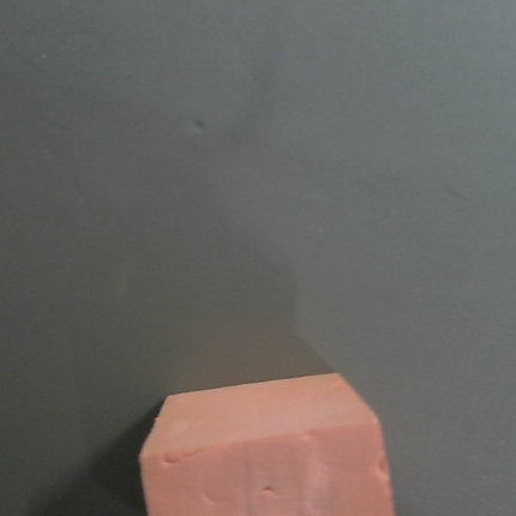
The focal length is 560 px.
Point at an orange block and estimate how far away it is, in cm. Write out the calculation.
Position in the image: (279, 460)
Opposite edges: (139, 457), (385, 457)
Size in the image = 385 − 139 = 246 px
Actual size ≈ 6.4 cm
Distance = focal length × actual size / size in the image = 560 × 6.4 / 246 = 14.6 cm
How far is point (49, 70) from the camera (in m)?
0.197
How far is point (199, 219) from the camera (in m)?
0.198
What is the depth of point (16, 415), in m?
0.199
